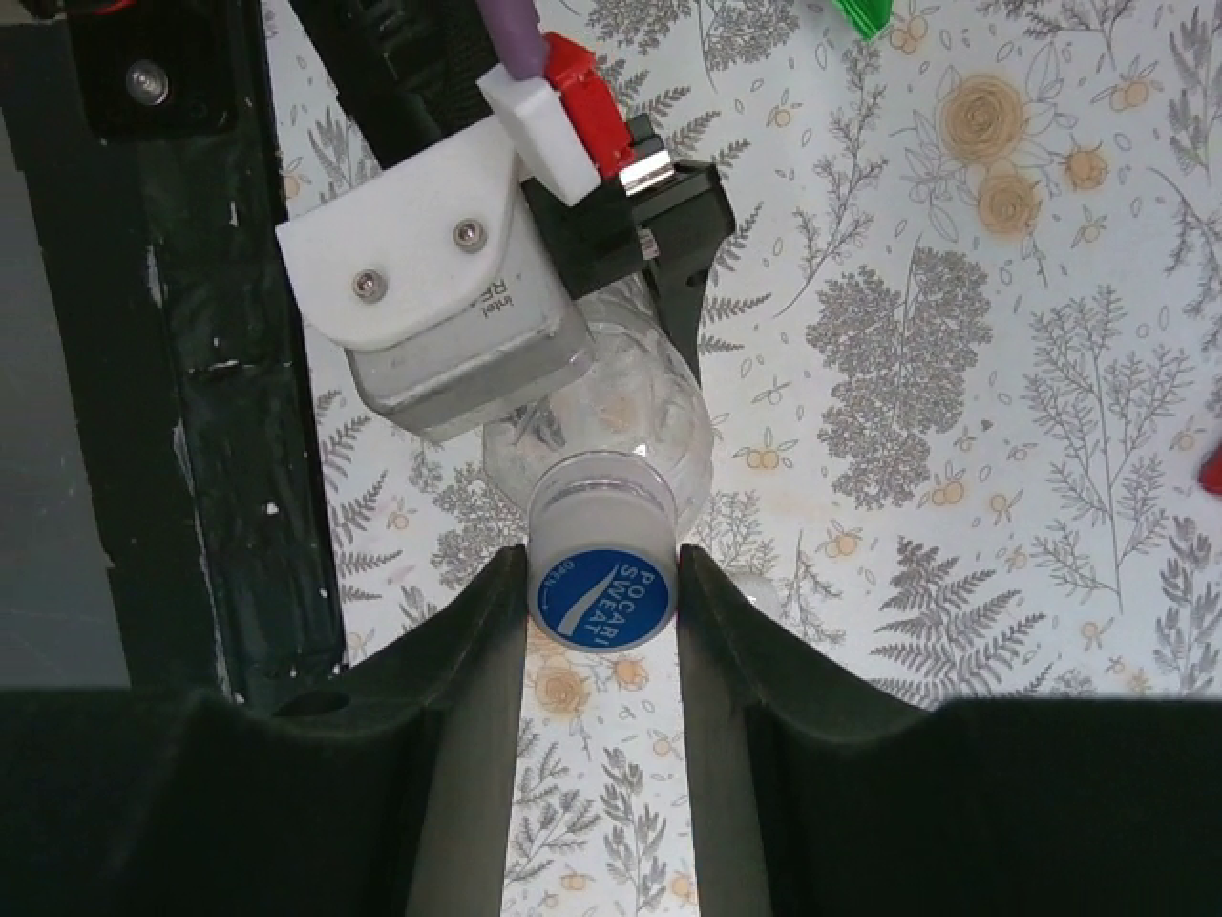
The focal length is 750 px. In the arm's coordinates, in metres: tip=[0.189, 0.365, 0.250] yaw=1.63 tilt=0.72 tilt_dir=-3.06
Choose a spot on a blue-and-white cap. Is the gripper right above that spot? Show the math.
Blue-and-white cap: at (602, 595)
Going straight down, the gripper lands at: (604, 563)
Error right in the picture ≈ 0.001 m
Error up in the picture ≈ -0.003 m
Picture right, in the arm's axes = (cos(yaw), sin(yaw)) = (cos(1.63), sin(1.63)) = (-0.059, 0.998)
Picture up, in the arm's axes = (-sin(yaw), cos(yaw)) = (-0.998, -0.059)
Move = error right × picture right + error up × picture up = 0.001 × (-0.059, 0.998) + (-0.003) × (-0.998, -0.059) = (0.003, 0.001) m
Goal = tip + move = (0.189, 0.365) + (0.003, 0.001) = (0.192, 0.366) m
Length of the move = √(0.003² + 0.001²) = 0.003 m
Lined up (within 0.02 m)? 0.003 < 0.02, so yes
